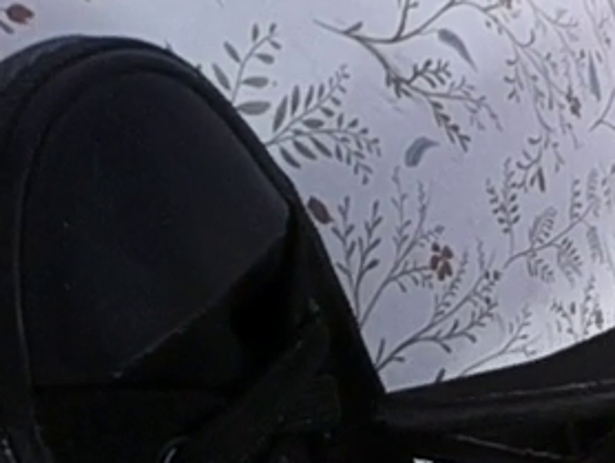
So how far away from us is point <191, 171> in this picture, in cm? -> 12.5 cm
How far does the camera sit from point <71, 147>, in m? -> 0.109 m
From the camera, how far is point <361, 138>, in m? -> 0.238 m
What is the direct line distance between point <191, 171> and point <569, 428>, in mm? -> 103 mm
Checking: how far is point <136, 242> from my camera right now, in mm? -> 114 mm
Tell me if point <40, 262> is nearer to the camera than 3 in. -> Nope
